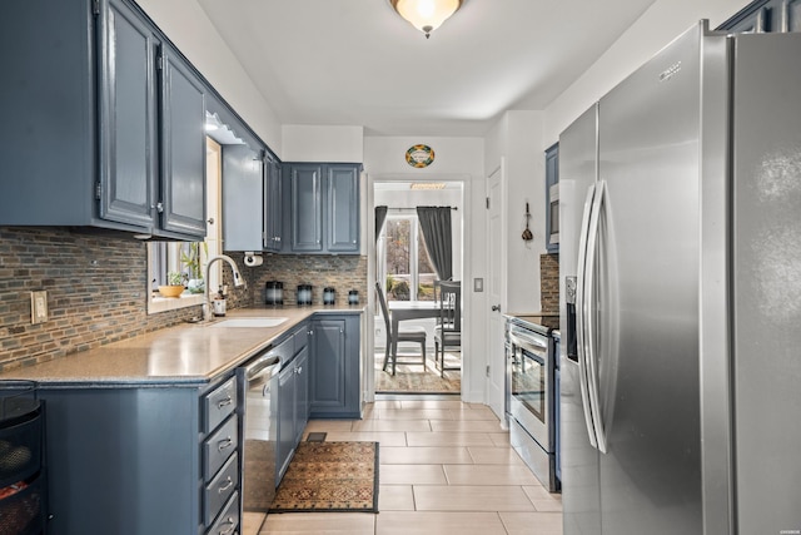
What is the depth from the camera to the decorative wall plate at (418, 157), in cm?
449.6
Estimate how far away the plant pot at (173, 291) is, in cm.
263.9
